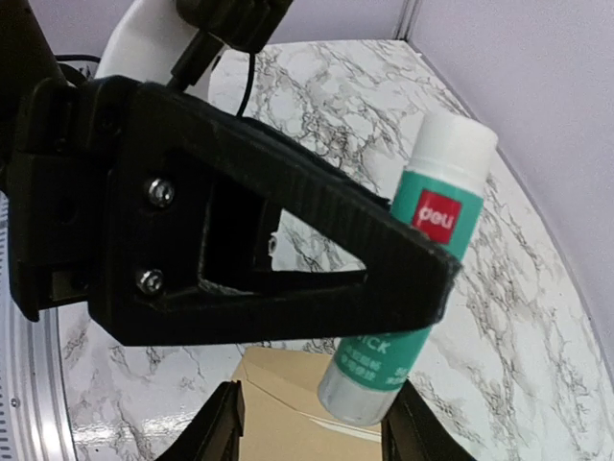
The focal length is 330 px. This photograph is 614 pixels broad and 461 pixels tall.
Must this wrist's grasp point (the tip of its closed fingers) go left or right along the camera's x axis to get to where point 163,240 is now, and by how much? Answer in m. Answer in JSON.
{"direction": "left", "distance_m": 0.033}

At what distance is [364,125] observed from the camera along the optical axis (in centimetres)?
49.9

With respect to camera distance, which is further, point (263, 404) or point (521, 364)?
point (521, 364)

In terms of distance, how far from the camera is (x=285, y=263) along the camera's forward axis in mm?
374

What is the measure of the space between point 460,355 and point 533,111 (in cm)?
41.5

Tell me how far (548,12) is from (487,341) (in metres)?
0.50

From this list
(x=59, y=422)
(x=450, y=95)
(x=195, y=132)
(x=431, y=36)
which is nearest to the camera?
(x=195, y=132)

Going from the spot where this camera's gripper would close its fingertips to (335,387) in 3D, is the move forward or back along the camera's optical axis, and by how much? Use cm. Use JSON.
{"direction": "back", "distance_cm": 2.0}

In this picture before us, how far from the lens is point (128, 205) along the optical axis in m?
0.07

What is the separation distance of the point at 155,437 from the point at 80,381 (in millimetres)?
104

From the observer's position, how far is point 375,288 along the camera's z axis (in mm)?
61

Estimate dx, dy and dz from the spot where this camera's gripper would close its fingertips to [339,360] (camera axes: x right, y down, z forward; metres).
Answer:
(0.008, -0.021, -0.020)

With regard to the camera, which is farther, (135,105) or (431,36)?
(431,36)

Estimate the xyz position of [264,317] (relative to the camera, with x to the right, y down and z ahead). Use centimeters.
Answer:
(-0.7, 1.9, 6.8)

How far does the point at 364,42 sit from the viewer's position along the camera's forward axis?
64.2 centimetres

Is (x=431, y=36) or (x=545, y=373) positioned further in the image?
(x=431, y=36)

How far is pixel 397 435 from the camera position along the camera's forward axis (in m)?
0.07

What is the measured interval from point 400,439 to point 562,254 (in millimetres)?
536

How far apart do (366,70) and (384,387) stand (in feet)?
2.05

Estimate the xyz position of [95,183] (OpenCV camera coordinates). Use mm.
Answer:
(-50, -11, 70)

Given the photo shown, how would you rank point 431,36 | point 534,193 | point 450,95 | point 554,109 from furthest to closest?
point 431,36
point 450,95
point 534,193
point 554,109

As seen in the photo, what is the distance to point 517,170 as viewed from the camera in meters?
0.50

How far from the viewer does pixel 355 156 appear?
0.46m

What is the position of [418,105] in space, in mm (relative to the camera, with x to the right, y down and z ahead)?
(216, -222, 545)

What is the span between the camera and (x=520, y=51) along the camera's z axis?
0.42m

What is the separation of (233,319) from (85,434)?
34.0 cm

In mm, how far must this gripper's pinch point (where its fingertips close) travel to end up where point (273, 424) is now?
239
